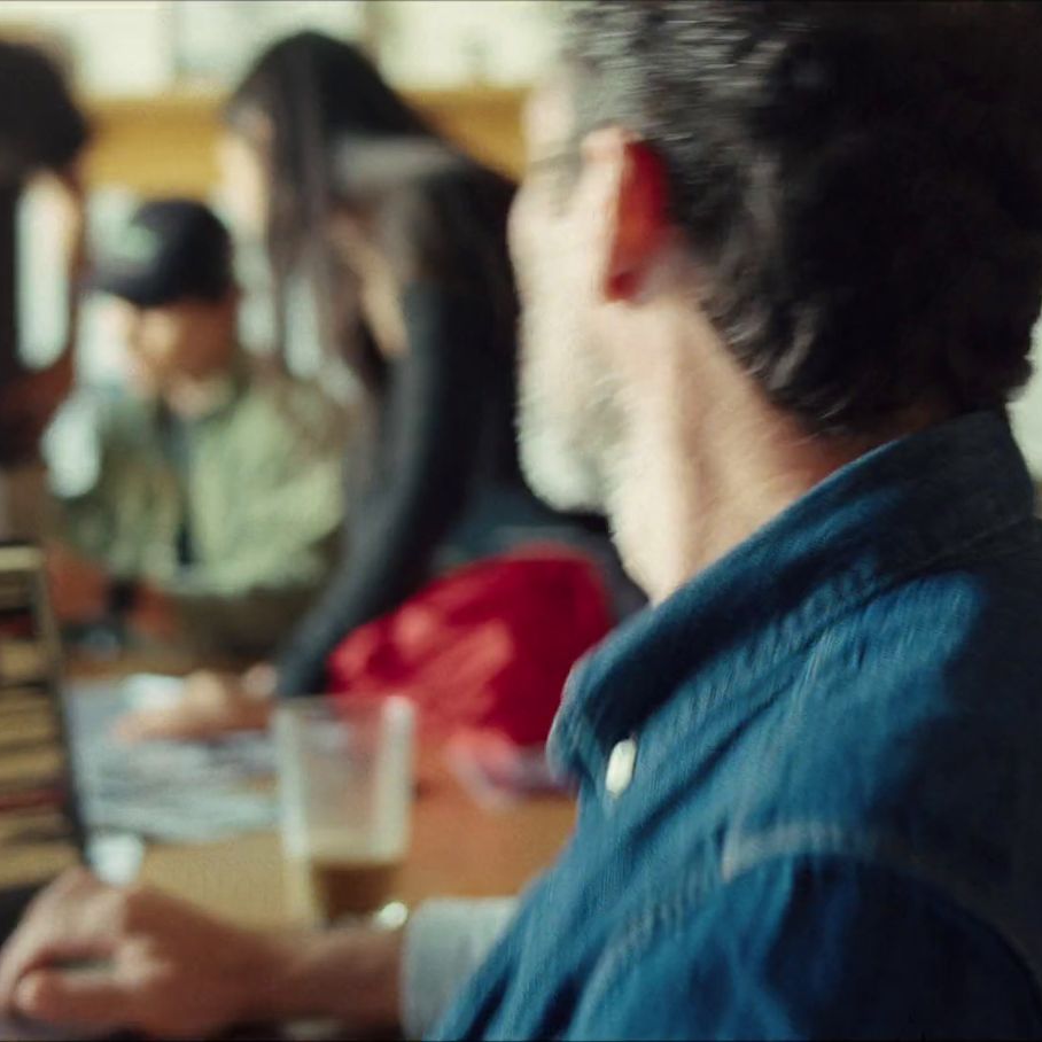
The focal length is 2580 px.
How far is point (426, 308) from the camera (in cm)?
253.2
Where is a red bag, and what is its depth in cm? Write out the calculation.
Position in the image: (481, 646)
Endpoints: (334, 694), (605, 603)
Size in the image = sqrt((605 - 334)^2 + (694 - 603)^2) = 286 px
Actual size: about 26.4 cm
Distance from the camera = focal length * actual size / size in the image = 2580 * 26.4 / 286 = 238.2 cm
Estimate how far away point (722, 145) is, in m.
1.531
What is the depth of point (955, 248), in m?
1.517
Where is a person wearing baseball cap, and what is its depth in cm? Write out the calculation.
Position in the image: (192, 457)
Endpoints: (166, 201), (207, 652)
Size in the image = sqrt((207 - 166)^2 + (652 - 201)^2) = 453 px
Actual size: about 66.7 cm
Distance from the camera = focal length * actual size / size in the image = 2580 * 66.7 / 453 = 379.9 cm
